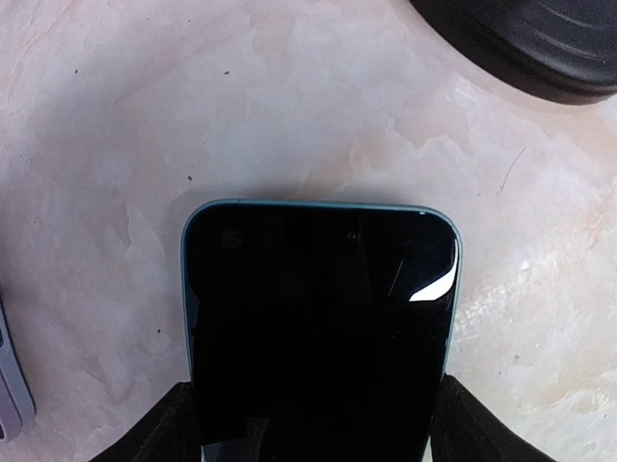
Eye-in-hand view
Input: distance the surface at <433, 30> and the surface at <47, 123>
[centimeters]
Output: Somewhere around 14.3 cm.
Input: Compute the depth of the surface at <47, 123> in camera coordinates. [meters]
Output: About 0.102 m.
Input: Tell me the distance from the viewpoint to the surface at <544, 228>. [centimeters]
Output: Estimated at 8.9 cm.
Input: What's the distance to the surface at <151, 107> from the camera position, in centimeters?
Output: It's 9.7 cm away.
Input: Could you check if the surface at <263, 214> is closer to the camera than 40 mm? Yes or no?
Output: no
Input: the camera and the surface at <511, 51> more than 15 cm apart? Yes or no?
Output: no
